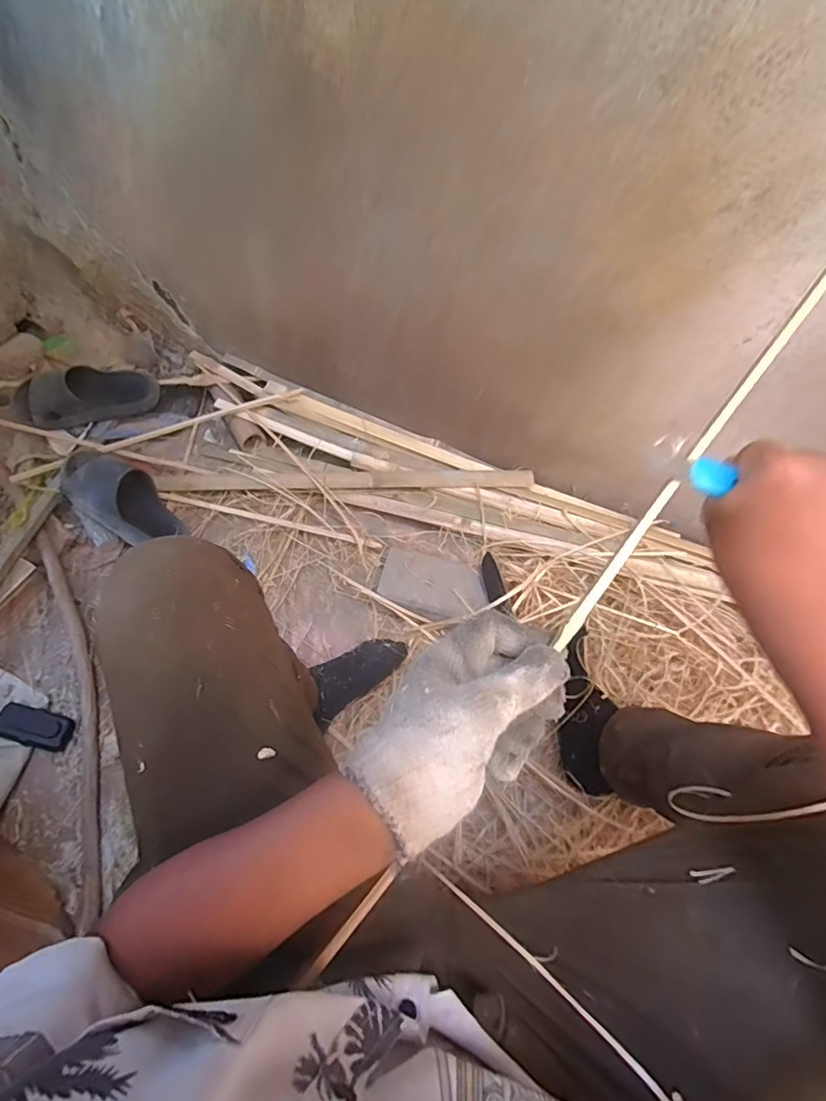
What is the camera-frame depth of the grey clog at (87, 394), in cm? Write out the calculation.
Opposite edges: (16, 410), (159, 386)
Real size across the line of sight ≈ 30.2 cm
Size in the image = √((159 - 16)² + (410 - 386)²) = 145 px
Focal length ≈ 500 px
Depth = focal length × real size / size in the image = 500 × 30.2 / 145 = 104.1 cm
